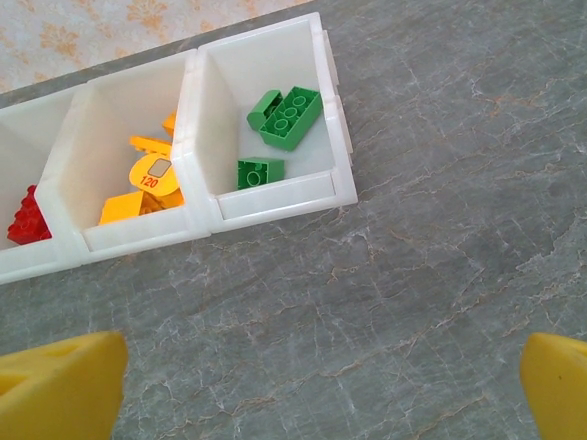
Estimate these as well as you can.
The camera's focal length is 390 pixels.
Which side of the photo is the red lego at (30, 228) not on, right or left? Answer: right
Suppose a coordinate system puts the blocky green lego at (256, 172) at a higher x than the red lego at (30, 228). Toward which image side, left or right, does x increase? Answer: right
